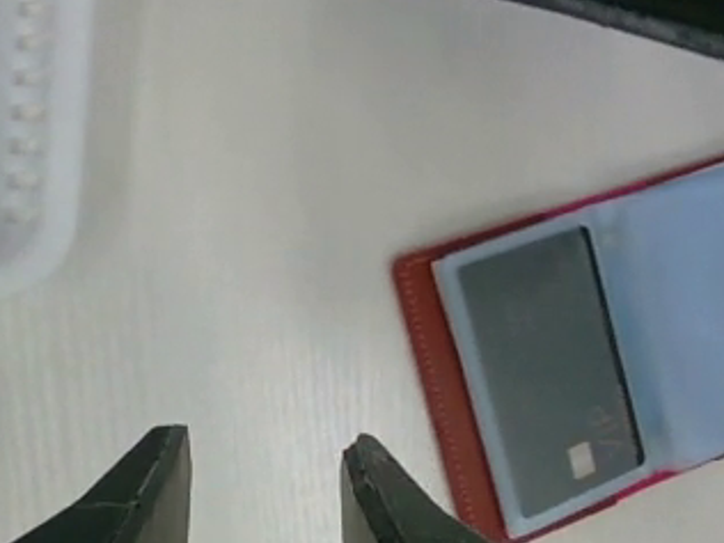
**Determine whether point (253, 106) or point (626, 113) is closer to the camera. Tell me briefly.**
That would be point (253, 106).

**Please report the distance between the lens and point (486, 159). Tell me briefly.**
307 mm.

**What distance is there between point (454, 337) and point (711, 207)? Tell me briefly.**
Best guess: 112 mm.

**Work out how far point (454, 337) is from the camera's viewpoint. Tell me briefly.**
It's 290 mm away.

**What distance separates point (608, 232) from the camera? Tell me briefly.**
That's 315 mm.

**Tell me how far into the scene point (5, 99) sits, measured from the camera. Tell me briefly.**
Its depth is about 244 mm.

